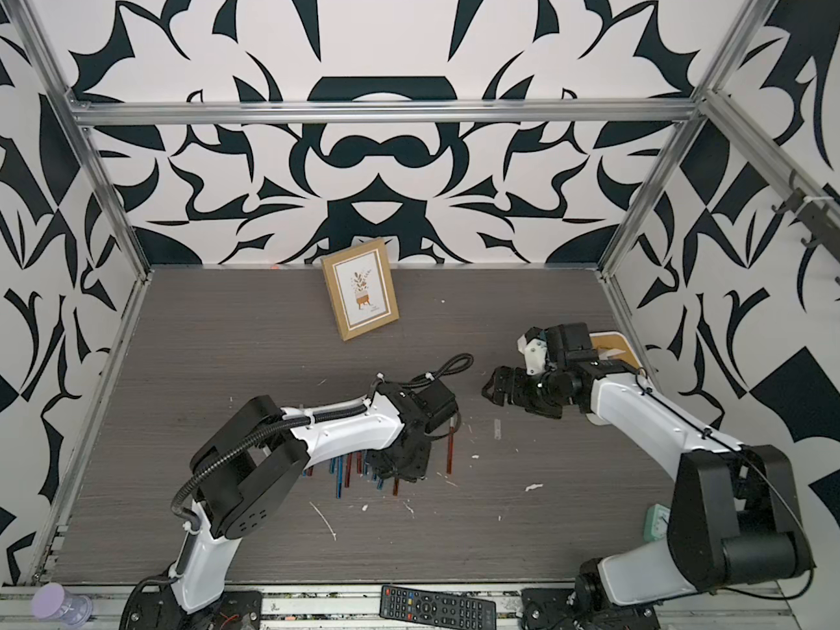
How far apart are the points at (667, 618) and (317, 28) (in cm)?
110.9
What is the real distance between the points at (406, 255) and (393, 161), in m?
0.276
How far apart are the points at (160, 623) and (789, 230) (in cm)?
114.1
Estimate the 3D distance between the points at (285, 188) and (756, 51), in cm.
88.6
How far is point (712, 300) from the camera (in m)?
0.926
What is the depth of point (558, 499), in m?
0.877
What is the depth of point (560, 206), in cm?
114.1
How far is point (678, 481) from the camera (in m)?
0.478
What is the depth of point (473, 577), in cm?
79.9
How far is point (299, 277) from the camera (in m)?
1.249
